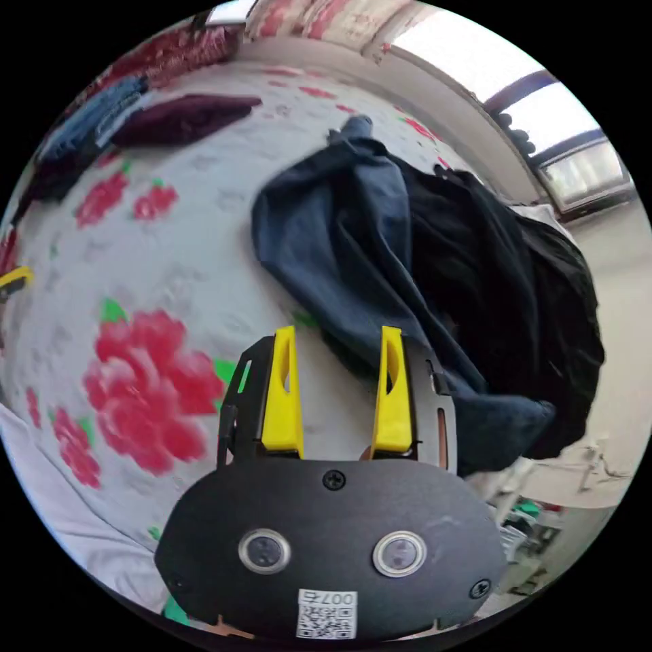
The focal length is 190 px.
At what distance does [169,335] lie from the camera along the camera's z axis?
0.560 feet
